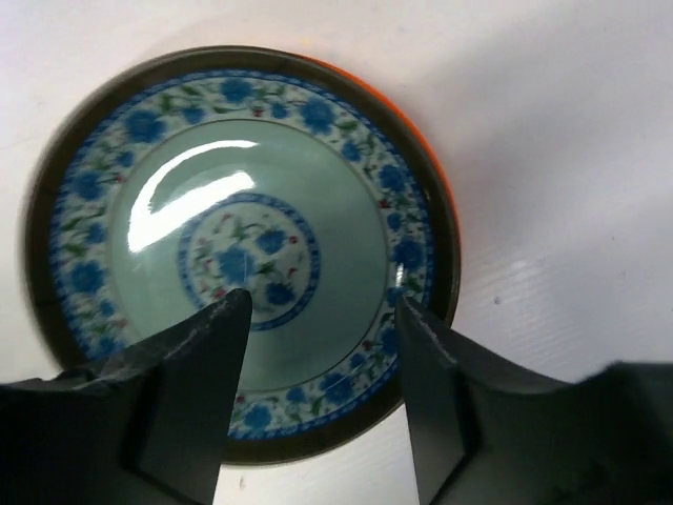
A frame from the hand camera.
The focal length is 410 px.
Can you tell how far pixel [426, 64] is from the camera?
A. 0.056m B. 0.155m C. 0.093m D. 0.260m
B
Find the depth of pixel [621, 349].
A. 0.086m B. 0.770m C. 0.370m D. 0.178m
D
please estimate depth for pixel [615, 123]
A. 0.308m B. 0.159m
B
What's the spatial distance between pixel [196, 159] and pixel [621, 349]?
A. 1.731m B. 0.833m C. 0.401m D. 0.193m
D
Pixel [615, 123] is how far from pixel [537, 214]?
A. 0.021m B. 0.010m C. 0.044m D. 0.095m
C
How far does the camera sit from pixel [486, 389]?
A. 0.034m B. 0.062m
B
Depth of pixel [352, 376] from the viewer?
A. 0.164m B. 0.093m
A
Estimate, in the real 3D scene, the distance from pixel [426, 64] to pixel [352, 376].
A. 0.123m B. 0.066m
A
